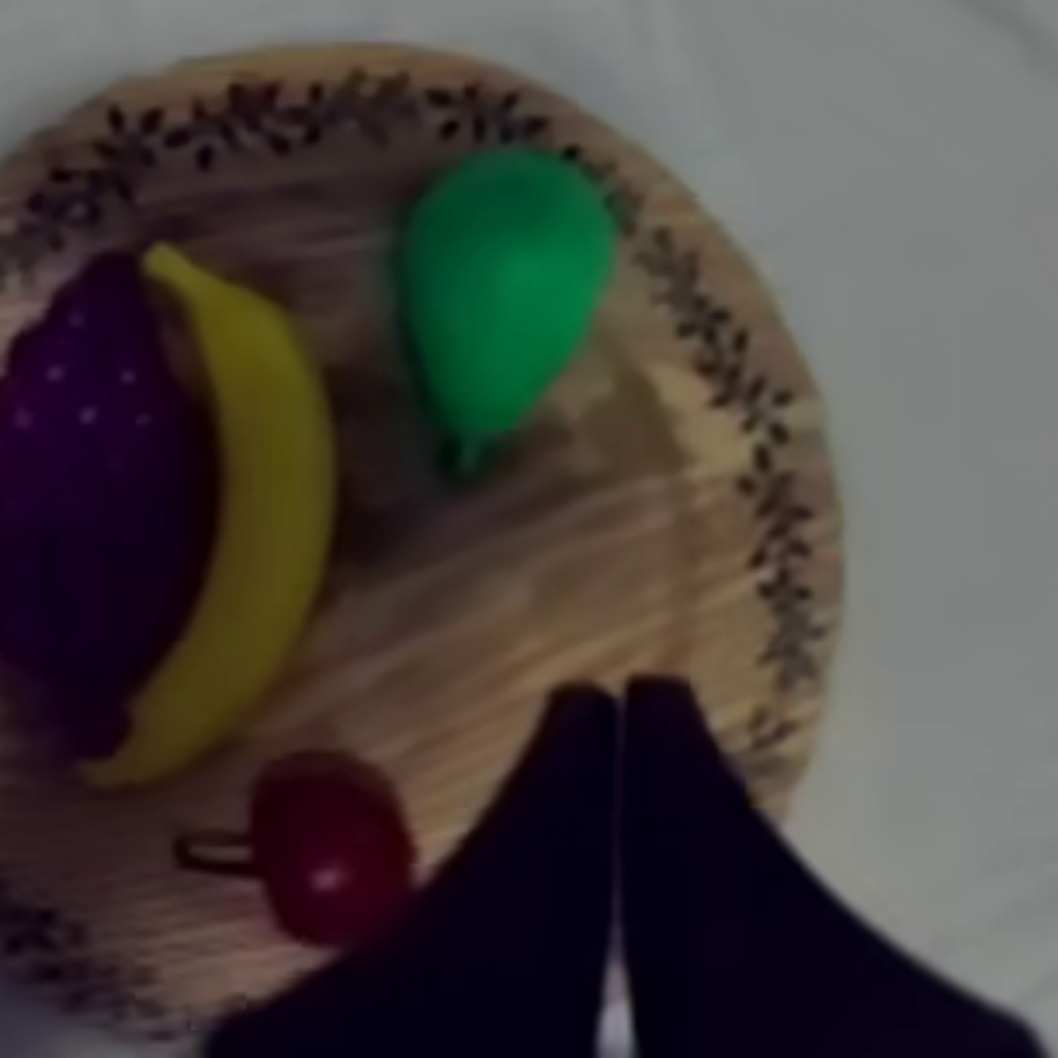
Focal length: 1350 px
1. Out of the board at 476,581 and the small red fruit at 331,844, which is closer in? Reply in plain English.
The small red fruit is in front.
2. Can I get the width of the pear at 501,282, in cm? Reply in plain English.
I'd put it at 5.7 centimetres.
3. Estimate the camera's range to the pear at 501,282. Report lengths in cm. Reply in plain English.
Looks like 34.2 centimetres.
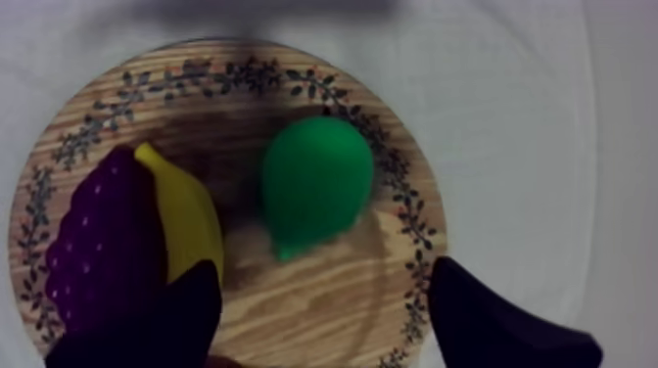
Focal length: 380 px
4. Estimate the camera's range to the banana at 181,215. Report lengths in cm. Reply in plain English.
Looks like 19.0 centimetres.
